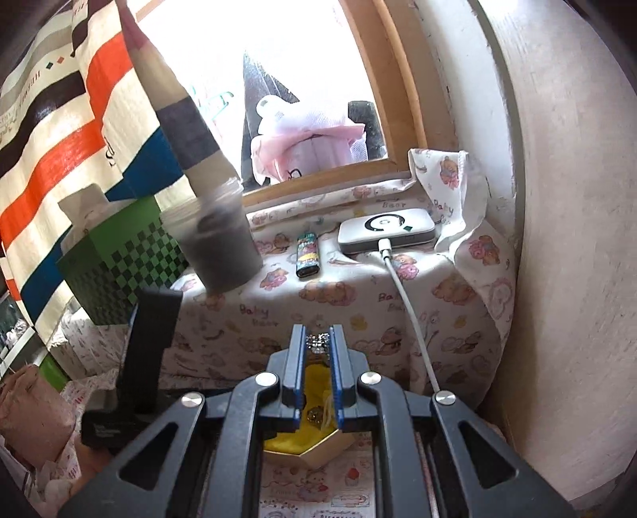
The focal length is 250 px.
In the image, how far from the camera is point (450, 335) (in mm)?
220

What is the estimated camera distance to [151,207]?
28.2 centimetres

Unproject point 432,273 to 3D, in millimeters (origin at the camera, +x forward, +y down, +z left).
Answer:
(184, 3, -95)

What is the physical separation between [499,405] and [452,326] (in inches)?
4.72

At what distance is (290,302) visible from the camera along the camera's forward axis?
0.216 m

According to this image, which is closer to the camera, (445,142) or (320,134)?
(445,142)

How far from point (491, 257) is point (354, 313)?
5.27 inches

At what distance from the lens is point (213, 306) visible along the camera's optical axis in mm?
237

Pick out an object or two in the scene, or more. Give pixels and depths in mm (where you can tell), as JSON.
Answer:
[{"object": "bear-print ledge", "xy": [358, 302], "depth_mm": 208}, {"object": "lighter", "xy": [306, 255], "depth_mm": 243}, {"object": "white power bank", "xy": [386, 229], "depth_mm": 225}, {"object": "cable", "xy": [410, 311]}, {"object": "small sparkling chain", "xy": [317, 341]}, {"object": "grey cup", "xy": [223, 247], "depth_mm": 229}]

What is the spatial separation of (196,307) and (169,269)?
0.354 ft

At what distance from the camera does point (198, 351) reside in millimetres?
286

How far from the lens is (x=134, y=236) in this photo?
0.808 feet

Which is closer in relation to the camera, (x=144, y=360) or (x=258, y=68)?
(x=144, y=360)

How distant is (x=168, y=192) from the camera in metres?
0.265

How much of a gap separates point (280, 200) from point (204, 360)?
9.67 inches

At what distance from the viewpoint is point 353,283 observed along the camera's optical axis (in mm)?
202

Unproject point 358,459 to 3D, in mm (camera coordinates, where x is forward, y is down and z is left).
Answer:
(184, 187, -41)

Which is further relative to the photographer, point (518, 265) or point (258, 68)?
point (258, 68)
